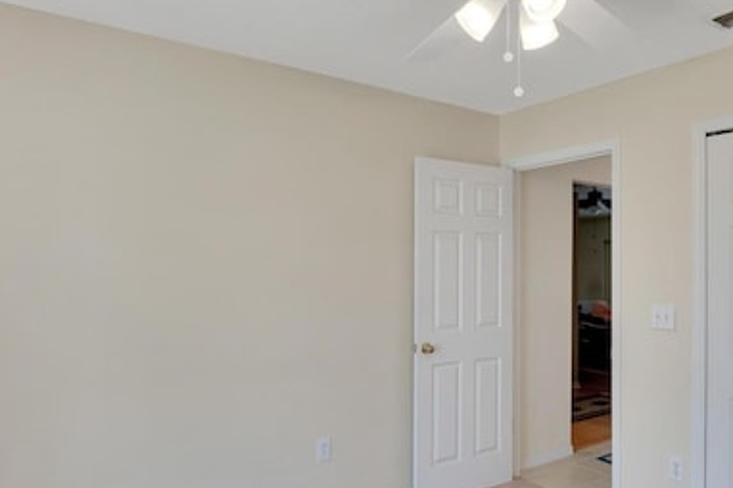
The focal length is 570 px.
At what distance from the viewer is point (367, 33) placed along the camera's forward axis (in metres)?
2.57

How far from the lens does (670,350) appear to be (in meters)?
2.74

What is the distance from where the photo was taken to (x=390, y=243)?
3.34 m

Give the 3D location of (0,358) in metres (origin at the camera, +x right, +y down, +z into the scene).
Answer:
(-1.42, 0.45, 2.28)

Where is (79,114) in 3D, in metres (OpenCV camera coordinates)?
(-1.19, -0.53, 2.51)

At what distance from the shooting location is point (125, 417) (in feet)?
8.23

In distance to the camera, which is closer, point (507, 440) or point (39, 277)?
point (39, 277)

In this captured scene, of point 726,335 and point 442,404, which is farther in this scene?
point 442,404

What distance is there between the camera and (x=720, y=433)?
2503mm

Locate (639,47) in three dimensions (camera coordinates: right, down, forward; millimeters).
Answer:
(1253, -892, 2625)

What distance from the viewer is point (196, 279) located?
8.90 ft

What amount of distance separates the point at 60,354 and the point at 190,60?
1424 millimetres

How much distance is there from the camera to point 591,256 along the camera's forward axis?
8.29 metres

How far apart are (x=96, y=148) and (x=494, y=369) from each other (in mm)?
2497

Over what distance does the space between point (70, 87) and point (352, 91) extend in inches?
54.4

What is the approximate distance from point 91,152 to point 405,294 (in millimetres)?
1767

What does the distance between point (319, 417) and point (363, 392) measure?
0.30 metres

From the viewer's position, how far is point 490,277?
3564mm

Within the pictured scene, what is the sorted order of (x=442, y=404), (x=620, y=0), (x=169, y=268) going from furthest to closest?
(x=442, y=404) > (x=169, y=268) > (x=620, y=0)

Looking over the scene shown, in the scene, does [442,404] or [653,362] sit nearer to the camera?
[653,362]

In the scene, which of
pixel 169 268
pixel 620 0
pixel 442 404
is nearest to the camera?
pixel 620 0

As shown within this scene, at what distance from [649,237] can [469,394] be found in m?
1.38

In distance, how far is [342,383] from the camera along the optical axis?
122 inches
